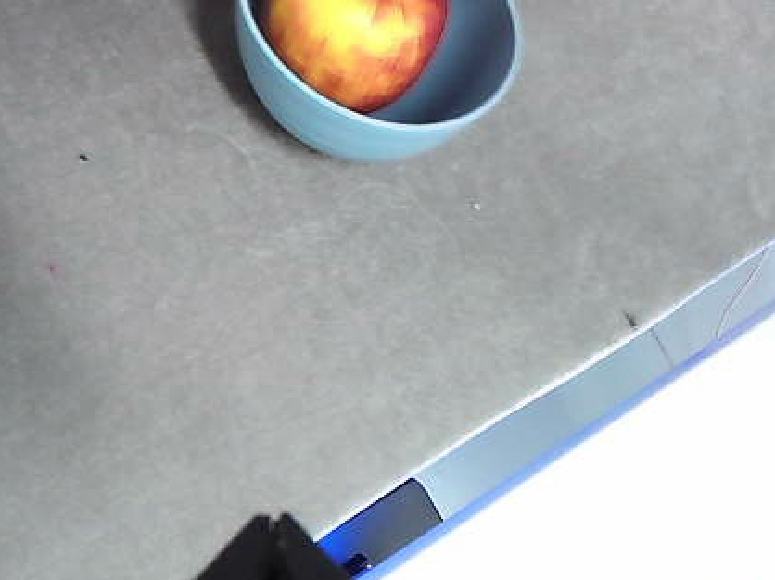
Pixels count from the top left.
Gripper needs to line up with the apple located at <355, 10>. Right or left?
A) right
B) left
-> A) right
Looking across the image horizontally, which side of the gripper fingers is the blue bowl located at <470, 73> on?
A) left
B) right
-> B) right
Is 0.18 m forward too far, in the sense that the gripper's fingertips would go past the apple located at <355, 10>?
A) No
B) Yes
-> A) No
Would the gripper's fingertips be past the blue bowl located at <470, 73> after a 0.12 m push forward?
A) No
B) Yes
-> A) No
